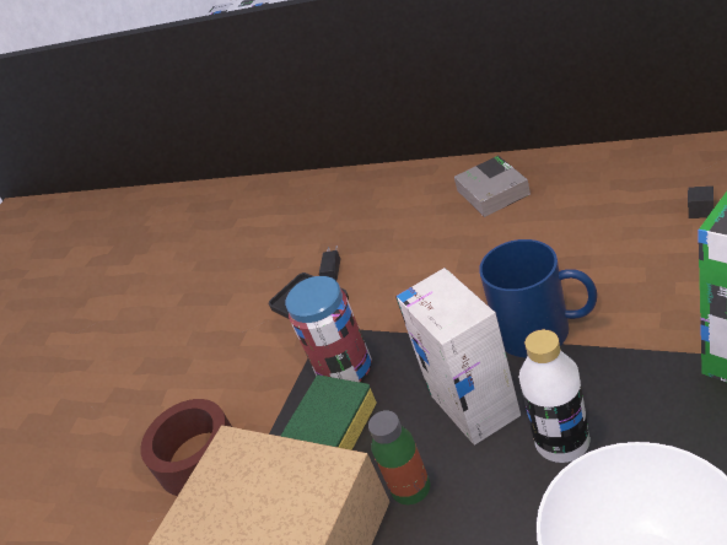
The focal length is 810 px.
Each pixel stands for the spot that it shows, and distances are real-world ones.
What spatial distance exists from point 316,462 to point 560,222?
0.501 m

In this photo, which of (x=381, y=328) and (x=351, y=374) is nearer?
(x=351, y=374)

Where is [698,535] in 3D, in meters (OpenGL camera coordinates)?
(0.292, -0.230, -0.710)

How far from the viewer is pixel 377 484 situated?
808 mm

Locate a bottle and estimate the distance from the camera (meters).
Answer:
(554, 399), 0.753 meters

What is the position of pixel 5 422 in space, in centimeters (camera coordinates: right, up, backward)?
(-49.5, -20.8, -110.7)

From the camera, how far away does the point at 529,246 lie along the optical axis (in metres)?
0.922

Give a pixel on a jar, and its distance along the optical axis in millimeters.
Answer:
(328, 329), 906 millimeters

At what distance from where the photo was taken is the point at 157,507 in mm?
919

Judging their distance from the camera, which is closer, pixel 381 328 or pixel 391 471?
pixel 391 471

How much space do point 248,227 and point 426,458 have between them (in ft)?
1.874

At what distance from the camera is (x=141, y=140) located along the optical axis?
56.38 inches

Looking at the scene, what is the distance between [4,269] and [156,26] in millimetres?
516

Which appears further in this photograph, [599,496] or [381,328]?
[381,328]

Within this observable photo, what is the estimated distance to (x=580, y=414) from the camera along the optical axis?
78.2cm

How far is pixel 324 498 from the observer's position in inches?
29.78

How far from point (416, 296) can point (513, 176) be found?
1.319ft

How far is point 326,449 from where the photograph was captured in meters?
0.800

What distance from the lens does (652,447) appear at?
722mm
